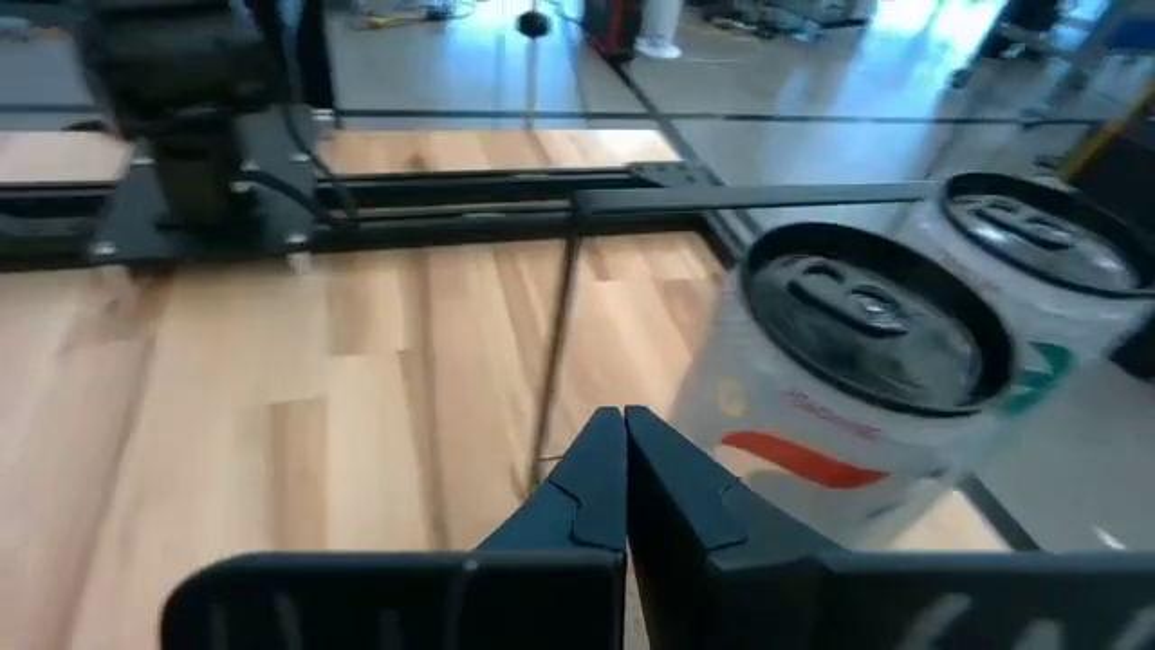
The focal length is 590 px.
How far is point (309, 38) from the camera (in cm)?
112.9
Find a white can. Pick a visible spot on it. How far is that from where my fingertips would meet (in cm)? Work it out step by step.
Where the fingertips would meet: at (628, 428), depth ≈ 10.9 cm
White can: at (1049, 255), depth ≈ 14.2 cm
Ahead = object depth − fingertip depth = 14.2 − 10.9 = 3.3 cm
Right of the fingertips ≈ 10.7 cm
Down from the fingertips ≈ -3.6 cm
Total distance = √(ahead² + right² + down²) = √(3.3² + 10.7² + (-3.6)²) = 11.8 cm
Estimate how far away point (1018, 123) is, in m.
3.343
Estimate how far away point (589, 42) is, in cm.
333.5
